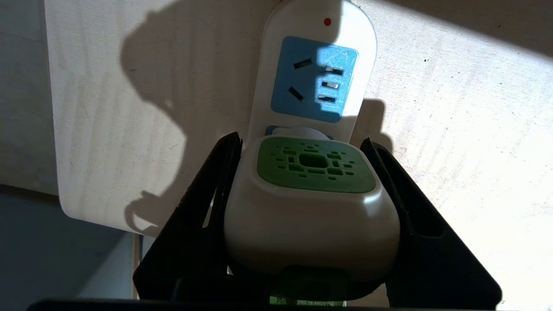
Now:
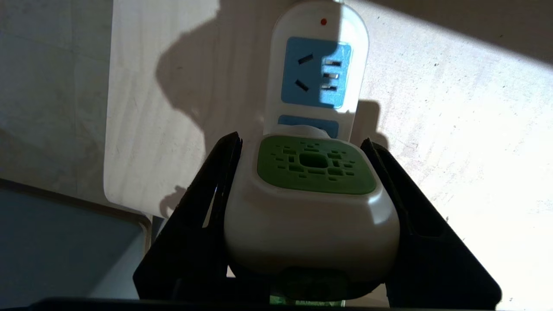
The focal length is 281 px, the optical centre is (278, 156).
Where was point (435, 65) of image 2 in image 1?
[425, 60]
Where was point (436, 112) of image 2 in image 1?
[426, 113]
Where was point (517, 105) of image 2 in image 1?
[515, 103]
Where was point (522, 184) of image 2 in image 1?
[518, 187]
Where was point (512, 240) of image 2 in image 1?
[506, 245]
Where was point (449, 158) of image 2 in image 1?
[441, 162]
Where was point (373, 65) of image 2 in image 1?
hidden
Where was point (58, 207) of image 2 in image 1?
[38, 207]
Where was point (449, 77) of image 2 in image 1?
[441, 74]
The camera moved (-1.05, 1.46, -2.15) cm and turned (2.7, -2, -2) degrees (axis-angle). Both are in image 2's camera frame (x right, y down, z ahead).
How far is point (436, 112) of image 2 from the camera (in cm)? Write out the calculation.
Same point in image 1: (426, 113)
Lens distortion: small
Corrected for the turn = (426, 113) rotated by (-2.7, 2, 2) degrees = (439, 131)
Disparity in y = 131 - 112 = 19 px
Pixels from centre = 131 - 156 = -25 px
Depth = (focal length * move down - pixels from centre * move ahead) / disparity = (281 * 1.46 - (-25) * (-2.15)) / 19 = (410.26 - 53.75) / 19 = 356.51 / 19 = 18.8 cm
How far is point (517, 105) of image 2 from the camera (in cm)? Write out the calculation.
Same point in image 1: (515, 103)
Lens distortion: small
Corrected for the turn = (515, 103) rotated by (-2.7, 2, 2) degrees = (532, 124)
Disparity in y = 124 - 105 = 19 px
Pixels from centre = 124 - 156 = -32 px
Depth = (focal length * move down - pixels from centre * move ahead) / disparity = (281 * 1.46 - (-32) * (-2.15)) / 19 = (410.26 - 68.8) / 19 = 341.46 / 19 = 18.0 cm
